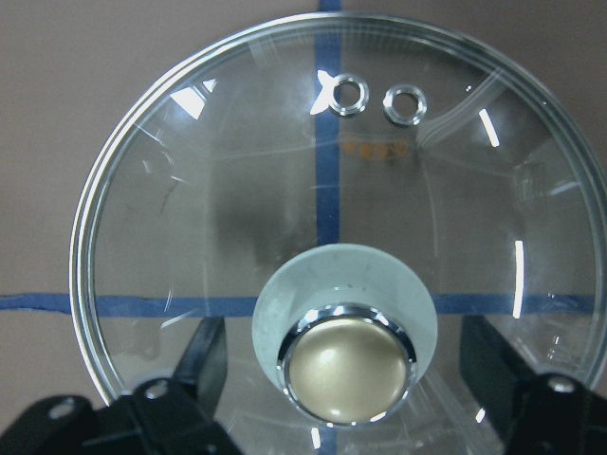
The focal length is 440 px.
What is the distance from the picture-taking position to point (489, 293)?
20.2 cm

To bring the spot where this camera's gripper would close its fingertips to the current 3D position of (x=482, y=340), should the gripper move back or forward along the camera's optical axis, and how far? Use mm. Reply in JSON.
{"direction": "back", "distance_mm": 31}

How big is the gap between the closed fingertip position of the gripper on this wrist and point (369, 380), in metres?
0.025

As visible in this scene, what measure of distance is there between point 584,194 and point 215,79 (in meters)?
0.164

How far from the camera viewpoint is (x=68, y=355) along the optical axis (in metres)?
0.214

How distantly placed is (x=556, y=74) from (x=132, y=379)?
0.234 m

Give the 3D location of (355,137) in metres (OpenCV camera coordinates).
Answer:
(0.018, -0.037, 0.187)

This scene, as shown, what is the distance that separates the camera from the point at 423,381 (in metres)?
0.213

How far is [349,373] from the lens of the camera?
0.136 m

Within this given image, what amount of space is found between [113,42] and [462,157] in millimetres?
152

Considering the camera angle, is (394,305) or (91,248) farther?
(91,248)

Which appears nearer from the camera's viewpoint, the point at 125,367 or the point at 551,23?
the point at 551,23

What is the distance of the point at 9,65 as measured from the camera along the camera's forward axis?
183 millimetres

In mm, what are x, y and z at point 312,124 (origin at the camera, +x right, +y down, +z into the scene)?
(1, -42, 186)

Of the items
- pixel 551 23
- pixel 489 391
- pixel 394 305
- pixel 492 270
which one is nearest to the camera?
pixel 489 391

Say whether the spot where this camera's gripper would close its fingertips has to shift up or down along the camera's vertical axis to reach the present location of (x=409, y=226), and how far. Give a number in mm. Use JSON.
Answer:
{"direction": "up", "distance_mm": 39}

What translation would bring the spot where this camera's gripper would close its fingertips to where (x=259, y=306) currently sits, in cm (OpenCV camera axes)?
(-3.1, -0.9, 0.5)

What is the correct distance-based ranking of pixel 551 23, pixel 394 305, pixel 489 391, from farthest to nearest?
pixel 551 23, pixel 394 305, pixel 489 391

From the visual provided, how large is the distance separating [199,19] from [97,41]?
0.043 m

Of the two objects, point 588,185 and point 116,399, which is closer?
point 588,185

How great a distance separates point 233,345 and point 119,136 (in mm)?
107

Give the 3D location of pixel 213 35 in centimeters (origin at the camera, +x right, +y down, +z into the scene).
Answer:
(-3.9, -7.7, 17.9)

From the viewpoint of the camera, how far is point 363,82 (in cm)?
18.1

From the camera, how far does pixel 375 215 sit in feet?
0.638

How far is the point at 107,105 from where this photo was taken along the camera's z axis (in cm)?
18.6

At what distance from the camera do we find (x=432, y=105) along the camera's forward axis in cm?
18.3
